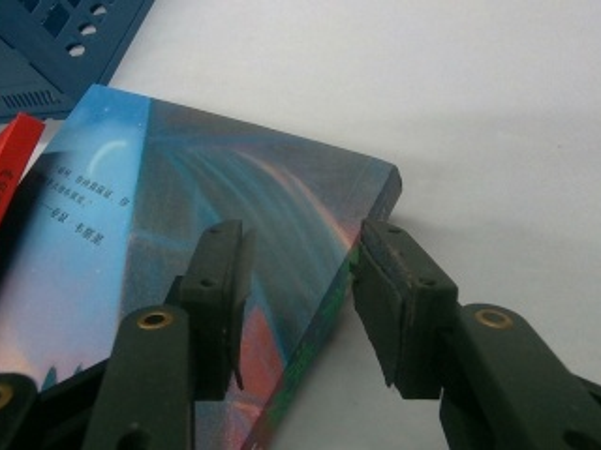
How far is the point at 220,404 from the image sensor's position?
11.0cm

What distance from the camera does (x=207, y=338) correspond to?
0.07 m

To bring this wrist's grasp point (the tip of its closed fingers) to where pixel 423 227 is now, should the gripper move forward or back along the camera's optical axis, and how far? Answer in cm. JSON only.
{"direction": "forward", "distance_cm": 3.8}

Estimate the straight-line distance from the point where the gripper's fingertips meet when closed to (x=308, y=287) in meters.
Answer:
0.01

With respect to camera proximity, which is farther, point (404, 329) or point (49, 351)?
point (49, 351)

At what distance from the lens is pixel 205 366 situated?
2.83 inches

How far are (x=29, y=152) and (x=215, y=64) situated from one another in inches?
4.60

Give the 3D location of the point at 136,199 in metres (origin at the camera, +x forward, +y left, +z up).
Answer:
(0.156, 0.065, 0.010)

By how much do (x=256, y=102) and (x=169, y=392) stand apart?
0.18 metres

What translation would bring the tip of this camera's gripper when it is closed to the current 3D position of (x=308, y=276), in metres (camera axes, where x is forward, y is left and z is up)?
(0.008, -0.004, -0.008)

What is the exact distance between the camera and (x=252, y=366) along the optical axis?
0.369 feet

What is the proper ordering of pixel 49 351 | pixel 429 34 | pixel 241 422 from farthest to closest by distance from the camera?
pixel 429 34, pixel 49 351, pixel 241 422

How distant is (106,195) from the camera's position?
0.16 metres

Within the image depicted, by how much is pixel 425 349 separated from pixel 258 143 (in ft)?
0.32

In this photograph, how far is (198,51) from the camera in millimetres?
251

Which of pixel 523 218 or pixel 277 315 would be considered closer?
pixel 277 315

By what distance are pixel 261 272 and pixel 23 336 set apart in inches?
3.83

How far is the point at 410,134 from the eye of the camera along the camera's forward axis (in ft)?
0.56

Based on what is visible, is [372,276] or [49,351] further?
[49,351]

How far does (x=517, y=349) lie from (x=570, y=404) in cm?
1.1

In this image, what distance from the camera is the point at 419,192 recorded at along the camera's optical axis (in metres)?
0.16

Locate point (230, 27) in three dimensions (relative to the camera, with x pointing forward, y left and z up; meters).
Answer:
(0.251, 0.044, 0.124)

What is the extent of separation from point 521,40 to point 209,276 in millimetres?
170

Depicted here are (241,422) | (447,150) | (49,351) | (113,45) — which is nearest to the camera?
(241,422)

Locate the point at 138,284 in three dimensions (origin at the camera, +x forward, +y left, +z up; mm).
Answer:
(137, 56, -21)

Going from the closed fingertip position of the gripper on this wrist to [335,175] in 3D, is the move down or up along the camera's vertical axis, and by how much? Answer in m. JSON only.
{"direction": "up", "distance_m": 0.023}

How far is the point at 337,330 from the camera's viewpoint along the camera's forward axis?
0.469ft
